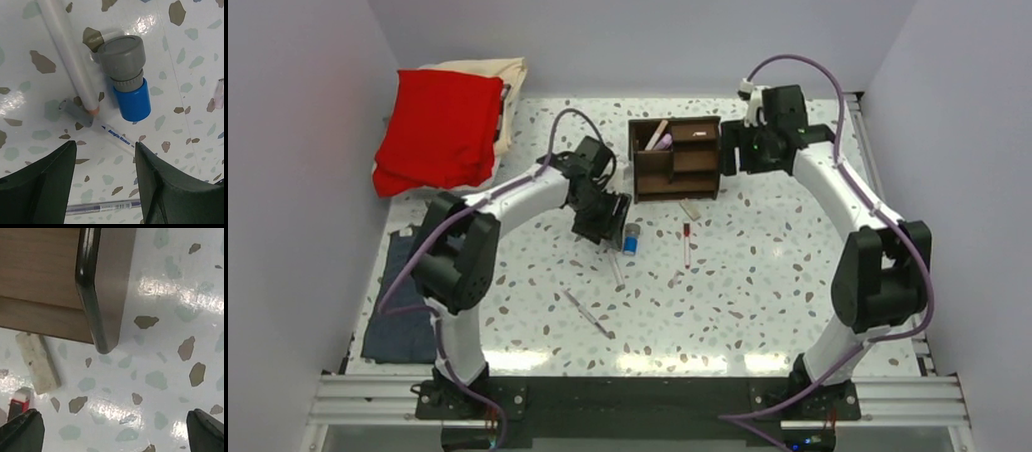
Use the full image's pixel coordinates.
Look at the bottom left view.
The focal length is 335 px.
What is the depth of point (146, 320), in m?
0.273
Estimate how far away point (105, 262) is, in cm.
16.0
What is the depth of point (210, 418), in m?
0.127
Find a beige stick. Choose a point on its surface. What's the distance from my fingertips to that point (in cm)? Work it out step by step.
Where the fingertips would meet: at (113, 414), depth ≈ 14.9 cm
Beige stick: at (35, 361), depth ≈ 28.0 cm
Forward = object depth - fingertip depth = 28.0 - 14.9 = 13.1 cm
Right of the fingertips ≈ -6.7 cm
Down from the fingertips ≈ -2.8 cm
Straight-line distance = √(forward² + right² + down²) = √(13.1² + (-6.7)² + (-2.8)²) = 15.0 cm
